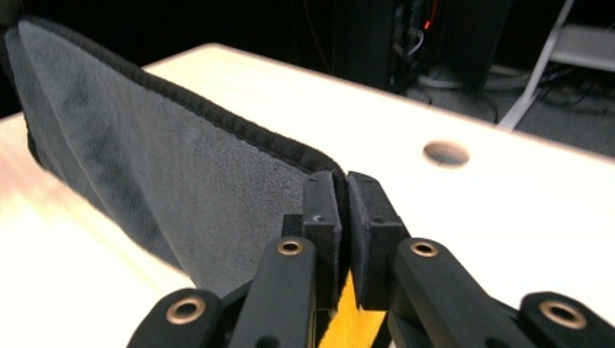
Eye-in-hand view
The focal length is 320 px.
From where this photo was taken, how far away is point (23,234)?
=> 295 millimeters
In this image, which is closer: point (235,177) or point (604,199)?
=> point (235,177)
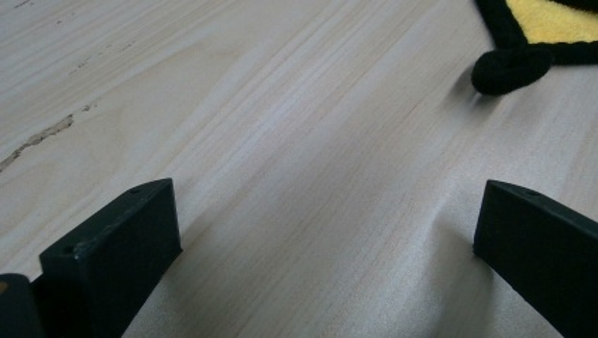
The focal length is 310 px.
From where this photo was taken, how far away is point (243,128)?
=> 117 millimeters
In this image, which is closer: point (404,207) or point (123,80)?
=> point (404,207)
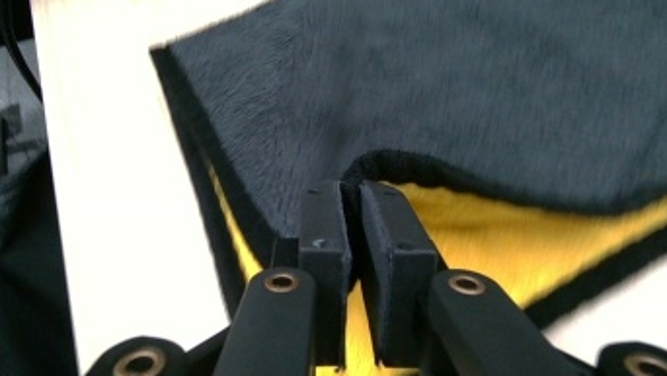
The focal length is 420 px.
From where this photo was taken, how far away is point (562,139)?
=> 167 millimeters
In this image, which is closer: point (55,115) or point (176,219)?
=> point (176,219)
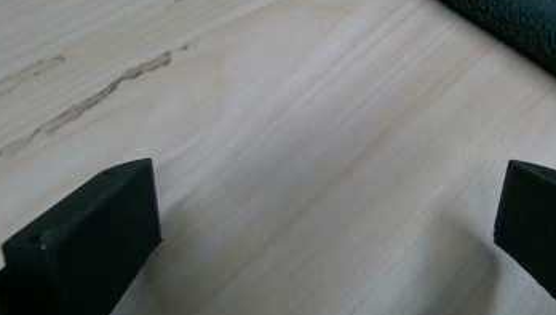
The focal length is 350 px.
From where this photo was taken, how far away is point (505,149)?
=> 109 millimeters
